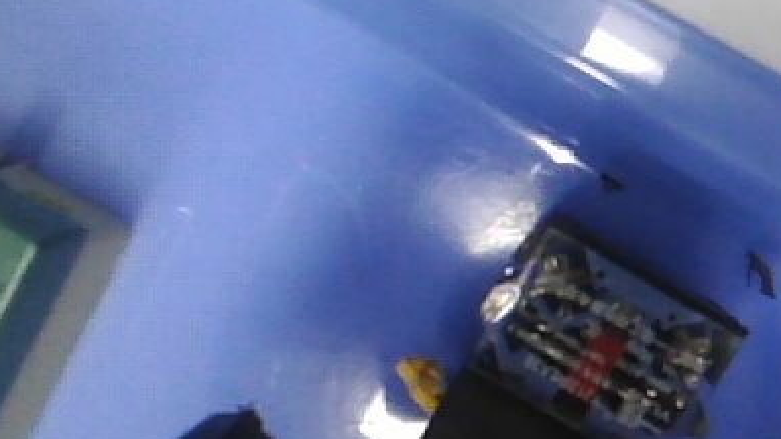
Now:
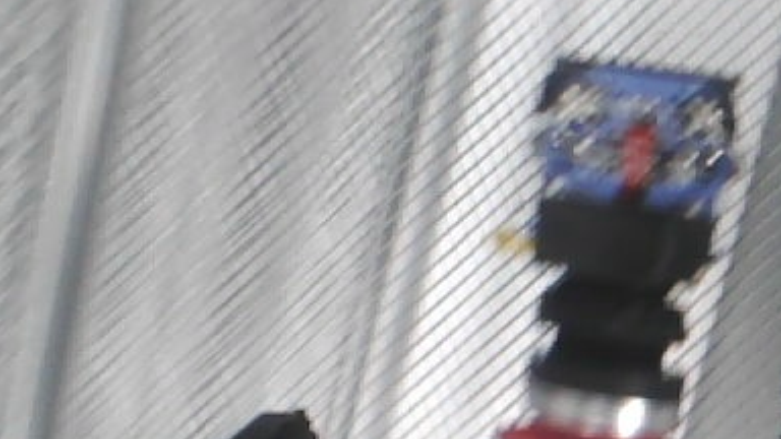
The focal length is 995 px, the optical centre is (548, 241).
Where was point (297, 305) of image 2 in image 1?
out of view
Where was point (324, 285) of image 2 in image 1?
out of view
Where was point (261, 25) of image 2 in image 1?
out of view
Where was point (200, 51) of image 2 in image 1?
out of view
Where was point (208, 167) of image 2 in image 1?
out of view
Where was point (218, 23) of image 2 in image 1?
out of view
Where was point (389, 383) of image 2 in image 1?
out of view
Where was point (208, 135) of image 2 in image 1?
out of view
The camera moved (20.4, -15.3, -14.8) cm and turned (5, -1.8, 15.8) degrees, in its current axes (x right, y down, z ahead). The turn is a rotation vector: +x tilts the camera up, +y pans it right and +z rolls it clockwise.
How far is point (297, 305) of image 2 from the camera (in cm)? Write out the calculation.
Same point in image 1: out of view, so can't triangulate
Depth ≈ 29.7 cm
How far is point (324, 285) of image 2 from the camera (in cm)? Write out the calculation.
Same point in image 1: out of view, so can't triangulate
Depth ≈ 29.7 cm
